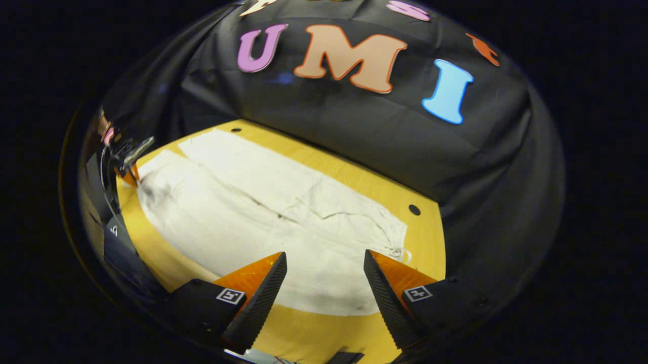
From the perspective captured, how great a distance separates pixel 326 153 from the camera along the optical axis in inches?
26.67

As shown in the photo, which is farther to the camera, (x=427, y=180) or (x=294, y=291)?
(x=427, y=180)

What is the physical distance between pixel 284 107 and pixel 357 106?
0.993 feet

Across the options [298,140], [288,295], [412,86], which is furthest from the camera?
[298,140]

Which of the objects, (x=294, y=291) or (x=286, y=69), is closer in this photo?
(x=294, y=291)

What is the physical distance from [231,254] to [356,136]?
22.38 inches

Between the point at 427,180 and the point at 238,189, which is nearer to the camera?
the point at 238,189

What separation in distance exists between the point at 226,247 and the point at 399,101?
0.677m

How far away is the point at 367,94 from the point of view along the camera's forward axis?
0.463 metres

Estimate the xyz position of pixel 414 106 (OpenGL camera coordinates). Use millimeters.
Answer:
(310, 312, -430)

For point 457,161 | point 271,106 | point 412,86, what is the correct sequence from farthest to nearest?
point 271,106 → point 457,161 → point 412,86

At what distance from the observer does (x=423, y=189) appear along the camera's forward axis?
0.595m

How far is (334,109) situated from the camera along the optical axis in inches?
21.23

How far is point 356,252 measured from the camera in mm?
328

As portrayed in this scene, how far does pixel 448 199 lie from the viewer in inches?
22.50

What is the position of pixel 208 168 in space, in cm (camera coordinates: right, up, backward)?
(-36.9, 6.6, -41.8)

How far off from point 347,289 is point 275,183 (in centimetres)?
35.1

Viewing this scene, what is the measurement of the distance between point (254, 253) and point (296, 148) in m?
0.500

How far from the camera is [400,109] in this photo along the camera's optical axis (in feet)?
1.498

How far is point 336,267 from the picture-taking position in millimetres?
291

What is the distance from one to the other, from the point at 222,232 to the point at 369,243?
337mm

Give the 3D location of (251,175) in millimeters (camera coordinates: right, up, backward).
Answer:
(-213, 36, -440)

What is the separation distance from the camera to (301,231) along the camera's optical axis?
34.4cm
